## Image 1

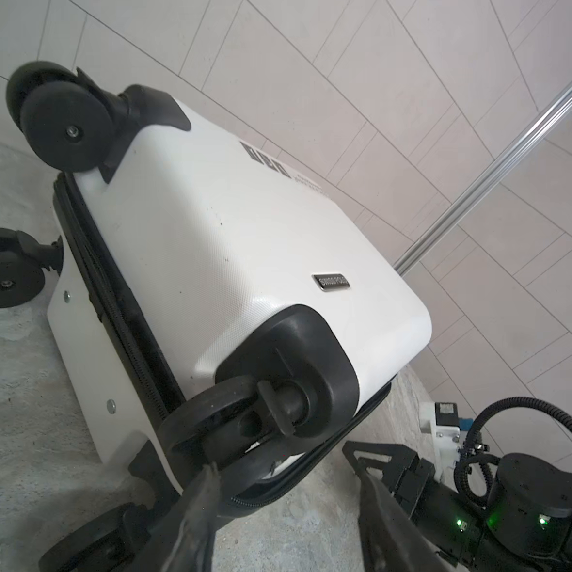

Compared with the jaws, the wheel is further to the left in the image.
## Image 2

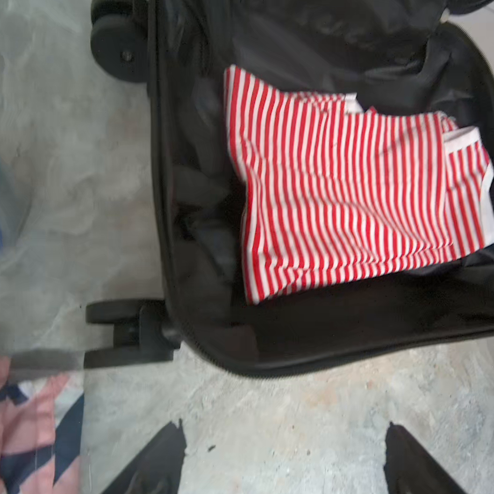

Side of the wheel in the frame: left.
